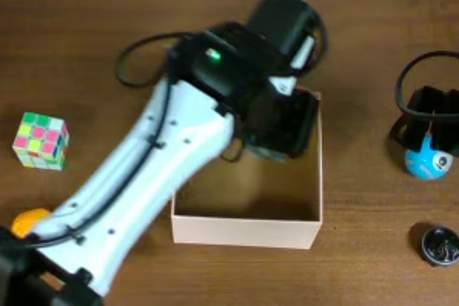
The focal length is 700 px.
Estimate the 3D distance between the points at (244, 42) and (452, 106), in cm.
23.9
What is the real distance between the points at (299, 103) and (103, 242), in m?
0.313
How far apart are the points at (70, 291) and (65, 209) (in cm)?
6.2
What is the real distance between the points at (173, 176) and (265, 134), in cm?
22.0
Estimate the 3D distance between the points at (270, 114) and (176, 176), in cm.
18.0
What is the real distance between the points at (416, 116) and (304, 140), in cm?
11.6
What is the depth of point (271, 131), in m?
0.726
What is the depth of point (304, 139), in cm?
73.9
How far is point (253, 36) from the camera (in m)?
0.617
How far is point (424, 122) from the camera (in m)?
0.722
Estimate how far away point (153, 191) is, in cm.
51.5
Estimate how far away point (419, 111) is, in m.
0.722
